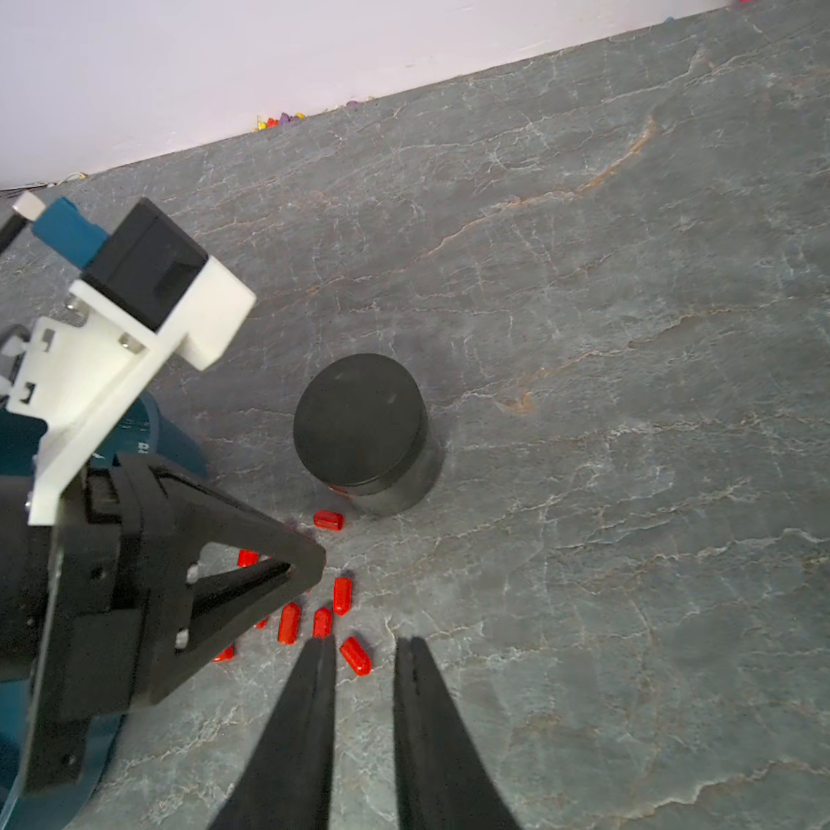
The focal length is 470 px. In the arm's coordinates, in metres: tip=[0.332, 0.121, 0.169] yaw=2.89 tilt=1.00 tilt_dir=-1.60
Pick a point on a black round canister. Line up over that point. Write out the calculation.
Black round canister: pixel (367, 447)
Spot straight below the gripper: (466, 672)
Error right in the picture ≈ -0.031 m
Error up in the picture ≈ 0.088 m
Picture right, in the arm's axes = (cos(yaw), sin(yaw)) = (cos(2.89), sin(2.89)) = (-0.969, 0.249)
Picture up, in the arm's axes = (-sin(yaw), cos(yaw)) = (-0.249, -0.969)
Move = error right · picture right + error up · picture up = -0.031 · (-0.969, 0.249) + 0.088 · (-0.249, -0.969) = (0.008, -0.093) m
New position = tip + move = (0.332, 0.121) + (0.008, -0.093) = (0.340, 0.028) m
Distance to move = √(0.008² + (-0.093)²) = 0.093 m
Lined up before moving (within 0.02 m)? 0.093 ≥ 0.02, so no
